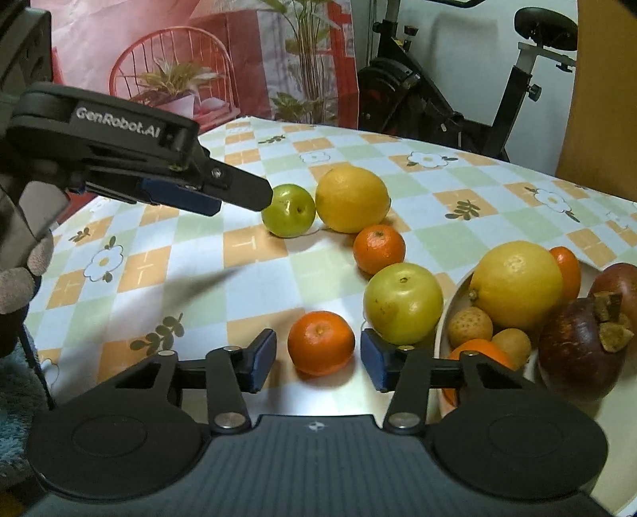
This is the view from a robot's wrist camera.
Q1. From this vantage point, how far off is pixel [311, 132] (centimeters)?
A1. 48.5 cm.

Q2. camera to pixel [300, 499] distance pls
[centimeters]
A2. 3.5 cm.

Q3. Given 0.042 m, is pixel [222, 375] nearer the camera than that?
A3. Nope.

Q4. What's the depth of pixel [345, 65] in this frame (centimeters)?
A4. 98.4 cm.

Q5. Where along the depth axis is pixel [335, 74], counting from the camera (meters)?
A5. 0.991 m.

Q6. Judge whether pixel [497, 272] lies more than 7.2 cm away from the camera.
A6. Yep.

